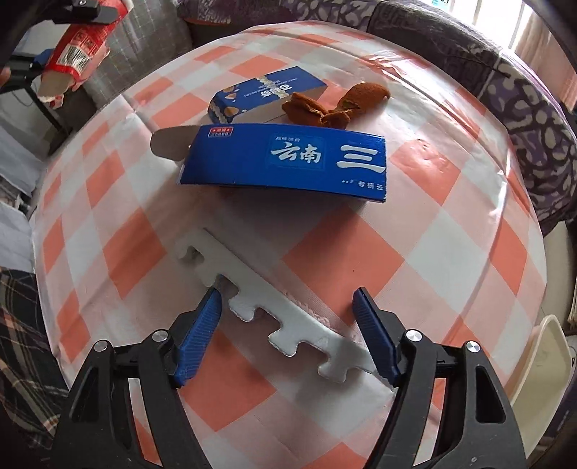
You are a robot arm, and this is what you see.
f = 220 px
Let me know the depth of the larger flattened blue box @ (285,160).
(1) 23.3 centimeters (2) 10.1 centimeters (3) 6.6 centimeters (4) 15.3 centimeters
2
At what distance from the camera does the point at (276,149) appear?
(1) 6.8 centimeters (2) 4.5 centimeters (3) 10.2 centimeters (4) 3.0 centimeters
3
Say the depth of the point at (320,209).
(1) 29.4 centimeters (2) 14.4 centimeters (3) 122.9 centimeters (4) 60.1 centimeters
2
From where the camera sits, does the point at (371,318) lie nearer than the smaller blue biscuit box @ (260,92)?
(1) Yes (2) No
1
